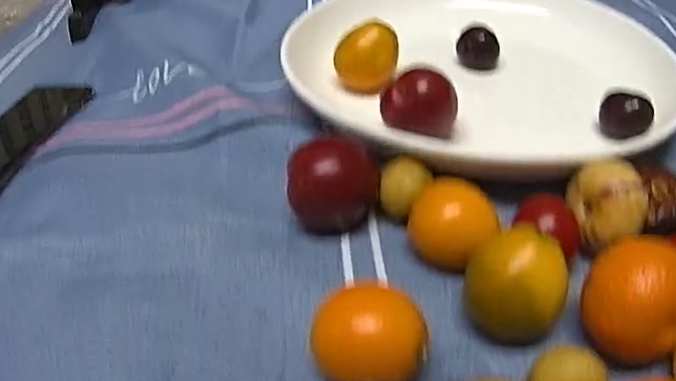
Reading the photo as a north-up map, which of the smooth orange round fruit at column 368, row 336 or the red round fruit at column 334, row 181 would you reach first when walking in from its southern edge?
The smooth orange round fruit.
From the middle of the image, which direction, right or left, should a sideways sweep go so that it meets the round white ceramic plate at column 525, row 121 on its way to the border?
Right.
